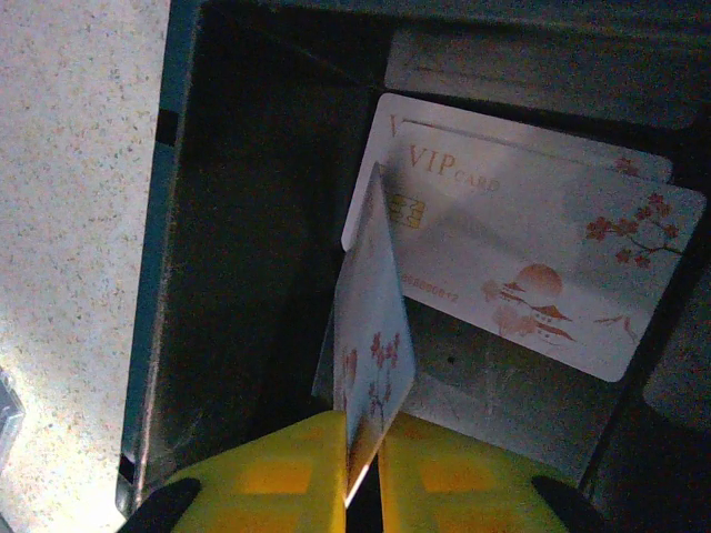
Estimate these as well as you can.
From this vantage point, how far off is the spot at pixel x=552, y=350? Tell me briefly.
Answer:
125 millimetres, roughly.
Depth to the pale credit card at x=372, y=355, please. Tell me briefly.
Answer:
89 millimetres, roughly.
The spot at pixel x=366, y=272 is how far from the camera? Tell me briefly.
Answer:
118 millimetres from the camera.
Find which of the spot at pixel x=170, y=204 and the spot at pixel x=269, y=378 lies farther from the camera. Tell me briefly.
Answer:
The spot at pixel x=269, y=378 is the more distant one.
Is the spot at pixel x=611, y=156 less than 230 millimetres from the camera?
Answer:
yes
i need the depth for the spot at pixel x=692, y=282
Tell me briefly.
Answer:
The spot at pixel x=692, y=282 sits about 105 millimetres away.
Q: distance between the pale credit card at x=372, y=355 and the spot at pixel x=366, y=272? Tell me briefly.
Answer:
My estimate is 33 millimetres.
